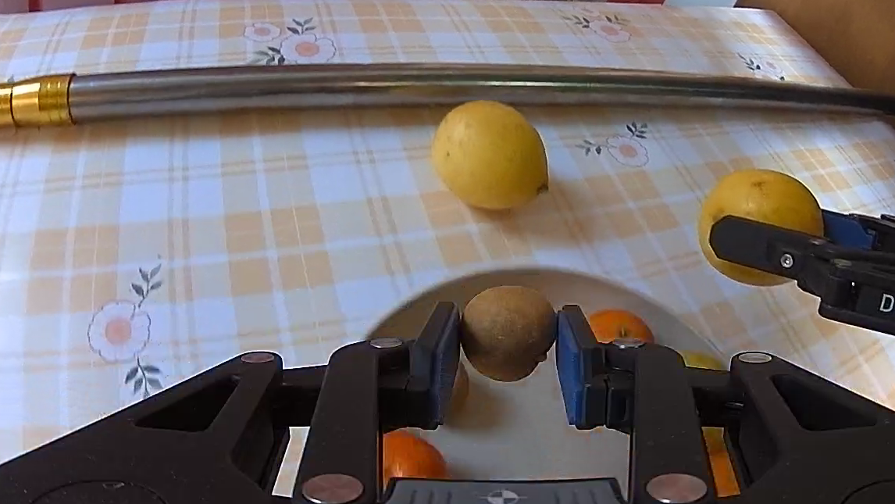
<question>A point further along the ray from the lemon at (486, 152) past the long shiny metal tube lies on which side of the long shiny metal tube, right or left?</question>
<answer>left</answer>
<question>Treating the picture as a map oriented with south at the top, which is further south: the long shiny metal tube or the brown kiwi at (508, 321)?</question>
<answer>the long shiny metal tube</answer>
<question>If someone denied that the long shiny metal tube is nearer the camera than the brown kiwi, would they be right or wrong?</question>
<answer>right</answer>
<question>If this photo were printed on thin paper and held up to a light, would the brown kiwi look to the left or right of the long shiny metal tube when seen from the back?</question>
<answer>left</answer>
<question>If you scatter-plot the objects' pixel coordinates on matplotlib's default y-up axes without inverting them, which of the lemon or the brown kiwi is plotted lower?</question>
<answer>the lemon</answer>
